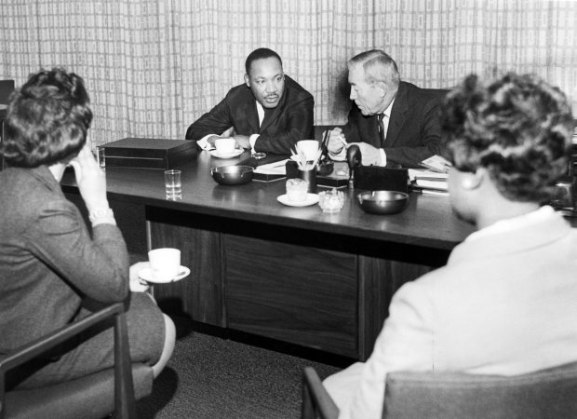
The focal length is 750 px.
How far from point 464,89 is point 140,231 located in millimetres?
3774

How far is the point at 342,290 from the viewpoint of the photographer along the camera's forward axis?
2617 millimetres

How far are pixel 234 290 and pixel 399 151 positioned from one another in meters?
0.98

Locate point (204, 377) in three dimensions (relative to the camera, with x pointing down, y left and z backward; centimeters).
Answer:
(62, 31, -278)

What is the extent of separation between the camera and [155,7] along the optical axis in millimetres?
5543

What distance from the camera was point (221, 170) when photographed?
9.40 feet

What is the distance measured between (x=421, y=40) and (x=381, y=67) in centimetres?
113

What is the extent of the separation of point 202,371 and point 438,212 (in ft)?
3.55

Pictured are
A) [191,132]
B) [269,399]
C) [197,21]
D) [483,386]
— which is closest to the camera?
[483,386]

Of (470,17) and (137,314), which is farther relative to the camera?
(470,17)

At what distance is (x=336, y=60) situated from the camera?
16.2 ft

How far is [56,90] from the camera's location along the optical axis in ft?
6.12

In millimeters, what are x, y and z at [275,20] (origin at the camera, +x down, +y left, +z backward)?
(-1256, 90, -5031)

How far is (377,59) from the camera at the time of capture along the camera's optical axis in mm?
3506

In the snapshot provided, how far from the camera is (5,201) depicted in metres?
1.76

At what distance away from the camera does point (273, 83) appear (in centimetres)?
397

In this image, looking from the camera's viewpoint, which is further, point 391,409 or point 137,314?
point 137,314

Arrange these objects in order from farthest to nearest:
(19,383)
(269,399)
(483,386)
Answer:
(269,399)
(19,383)
(483,386)

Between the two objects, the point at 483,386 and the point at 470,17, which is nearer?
the point at 483,386

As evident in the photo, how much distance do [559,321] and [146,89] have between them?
4921 millimetres

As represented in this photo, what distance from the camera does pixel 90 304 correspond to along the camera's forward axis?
7.44ft

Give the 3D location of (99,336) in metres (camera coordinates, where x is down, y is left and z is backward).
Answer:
(0.33, 0.49, -1.96)

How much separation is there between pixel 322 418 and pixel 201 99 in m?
4.37
